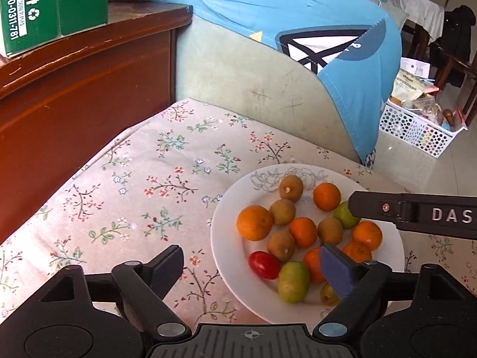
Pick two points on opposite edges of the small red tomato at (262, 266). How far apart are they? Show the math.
True size ≈ 2.3 cm
Edges: (259, 276), (268, 252)
Size in pixels = √((268 - 259)² + (276 - 252)²) = 26 px
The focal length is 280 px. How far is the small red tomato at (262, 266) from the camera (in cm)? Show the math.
Distance from the camera = focal length × true size / size in pixels = 280 × 2.3 / 26 = 24.8 cm
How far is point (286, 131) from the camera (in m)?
0.401
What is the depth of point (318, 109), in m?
0.357
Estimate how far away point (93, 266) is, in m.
0.222
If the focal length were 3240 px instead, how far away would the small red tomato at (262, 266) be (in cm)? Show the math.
Distance from the camera = focal length × true size / size in pixels = 3240 × 2.3 / 26 = 286.6 cm
